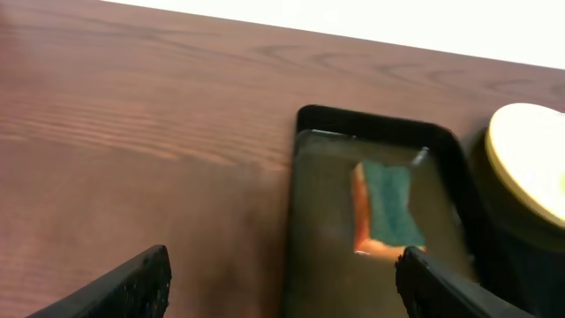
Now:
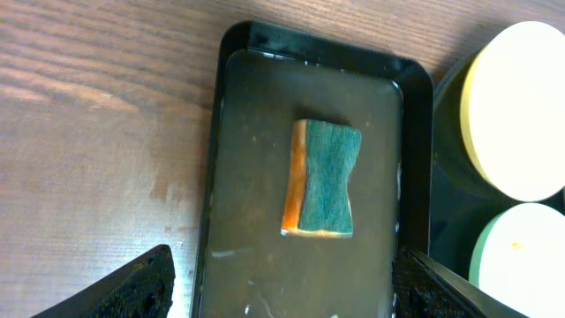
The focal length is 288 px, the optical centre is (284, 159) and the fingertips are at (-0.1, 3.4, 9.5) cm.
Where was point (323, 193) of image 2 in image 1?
[387, 210]
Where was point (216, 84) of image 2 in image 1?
[292, 149]
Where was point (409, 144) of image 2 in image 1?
[454, 185]
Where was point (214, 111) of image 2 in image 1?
[292, 163]
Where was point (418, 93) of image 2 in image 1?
[448, 146]
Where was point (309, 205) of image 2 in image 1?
[376, 218]
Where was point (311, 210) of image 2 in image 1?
[378, 221]
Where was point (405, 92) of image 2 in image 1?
[437, 151]
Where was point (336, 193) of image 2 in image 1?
[398, 210]
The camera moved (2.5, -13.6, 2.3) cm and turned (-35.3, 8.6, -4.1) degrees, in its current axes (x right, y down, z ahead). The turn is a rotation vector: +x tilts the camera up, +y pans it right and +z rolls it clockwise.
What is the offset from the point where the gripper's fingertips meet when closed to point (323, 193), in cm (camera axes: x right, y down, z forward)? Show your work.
Match in image 1: (387, 210)
Lens distortion: small
Without the rotation = (387, 210) rotated by (35.3, -8.6, 4.1) degrees = (348, 31)
Parallax in y = 31 - 193 = -162 px
Pixels from centre = 31 - 159 = -128 px
Depth = (focal length * move down - pixels from centre * move ahead) / parallax = (288 * (-13.6) - (-128) * 2.3) / (-162) = (-3916.8 - (-294.4)) / (-162) = -3622.4 / (-162) = 22.4 cm
Right of the camera = (x - centre x) * depth / focal length = (323 - 284) * 22.4 / 288 = 3.0 cm
Down from the camera = (y - centre y) * depth / focal length = (193 - 159) * 22.4 / 288 = 2.6 cm
From the fingertips = (right, down, depth) - fingertips = (3.0, 2.6, 22.4) - (-0.1, 3.4, 9.5) = (3.1, -0.8, 12.9) cm
Between the fingers? no
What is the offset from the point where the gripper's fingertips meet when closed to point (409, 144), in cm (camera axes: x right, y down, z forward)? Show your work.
Match in image 1: (454, 185)
Lens distortion: small
Without the rotation = (454, 185) rotated by (35.3, -8.6, 4.1) degrees = (421, 10)
Parallax in y = 10 - 144 = -134 px
Pixels from centre = 10 - 159 = -149 px
Depth = (focal length * move down - pixels from centre * move ahead) / parallax = (288 * (-13.6) - (-149) * 2.3) / (-134) = (-3916.8 - (-342.7)) / (-134) = -3574.1 / (-134) = 26.7 cm
Right of the camera = (x - centre x) * depth / focal length = (409 - 284) * 26.7 / 288 = 11.6 cm
Down from the camera = (y - centre y) * depth / focal length = (144 - 159) * 26.7 / 288 = -1.4 cm
From the fingertips = (right, down, depth) - fingertips = (11.6, -1.4, 26.7) - (-0.1, 3.4, 9.5) = (11.7, -4.8, 17.2) cm
Between the fingers? no
